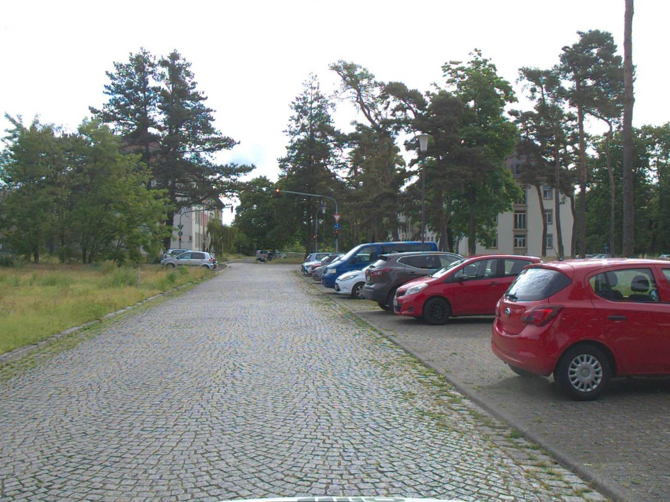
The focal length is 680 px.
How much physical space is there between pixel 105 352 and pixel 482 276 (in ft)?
30.3

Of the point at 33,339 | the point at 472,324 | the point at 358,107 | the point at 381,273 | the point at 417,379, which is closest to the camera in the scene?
the point at 417,379

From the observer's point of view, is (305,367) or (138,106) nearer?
(305,367)

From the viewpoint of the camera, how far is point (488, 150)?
195 ft

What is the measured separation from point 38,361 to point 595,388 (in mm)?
7681

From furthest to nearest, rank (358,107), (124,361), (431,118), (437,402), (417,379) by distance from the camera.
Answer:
(358,107)
(431,118)
(124,361)
(417,379)
(437,402)

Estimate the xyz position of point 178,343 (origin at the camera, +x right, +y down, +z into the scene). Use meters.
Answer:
(-2.65, 1.50, 11.38)

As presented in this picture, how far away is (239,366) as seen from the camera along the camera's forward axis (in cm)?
888

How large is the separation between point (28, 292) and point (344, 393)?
18.0 metres

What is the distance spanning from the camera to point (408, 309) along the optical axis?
50.0 feet

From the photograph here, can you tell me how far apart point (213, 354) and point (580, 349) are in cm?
518

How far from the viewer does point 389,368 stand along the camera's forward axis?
30.2ft

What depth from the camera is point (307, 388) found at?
7578 millimetres

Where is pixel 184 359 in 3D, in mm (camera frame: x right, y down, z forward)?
(-2157, 1474, 9610)

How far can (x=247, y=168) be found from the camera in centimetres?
7045

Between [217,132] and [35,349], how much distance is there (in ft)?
208

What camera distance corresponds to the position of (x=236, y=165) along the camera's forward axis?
230ft

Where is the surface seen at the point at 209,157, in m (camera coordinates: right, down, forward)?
(-13.34, -9.52, 71.37)

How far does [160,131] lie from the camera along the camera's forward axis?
72.4m

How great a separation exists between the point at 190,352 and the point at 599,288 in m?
5.93

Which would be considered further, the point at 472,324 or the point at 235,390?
the point at 472,324

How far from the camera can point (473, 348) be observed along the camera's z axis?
37.4ft
